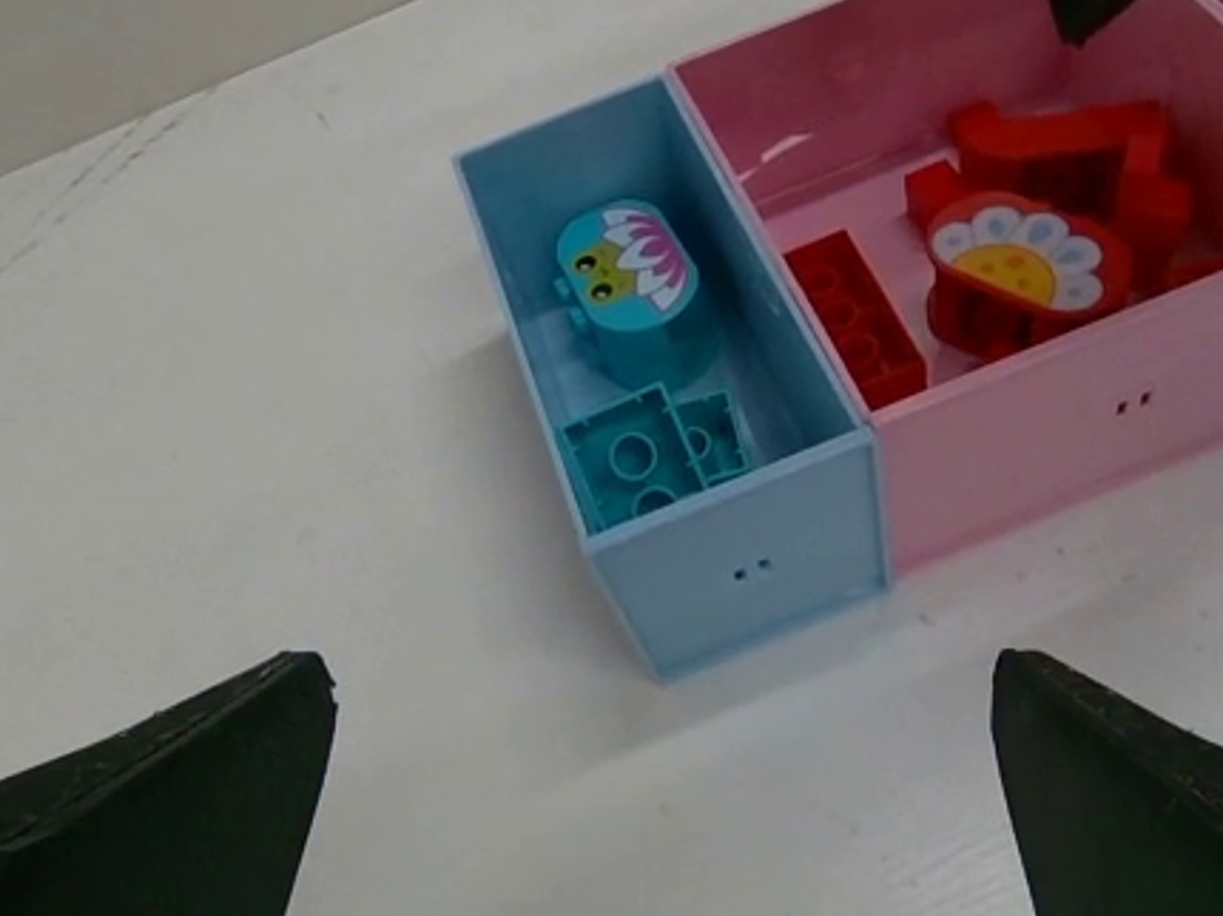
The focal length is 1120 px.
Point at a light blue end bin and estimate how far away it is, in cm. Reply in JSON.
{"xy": [735, 564], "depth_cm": 28.6}
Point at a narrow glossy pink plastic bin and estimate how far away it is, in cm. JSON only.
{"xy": [831, 103], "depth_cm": 38.1}
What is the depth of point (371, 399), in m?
0.41
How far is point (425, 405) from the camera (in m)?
0.40
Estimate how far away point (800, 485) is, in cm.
26.5
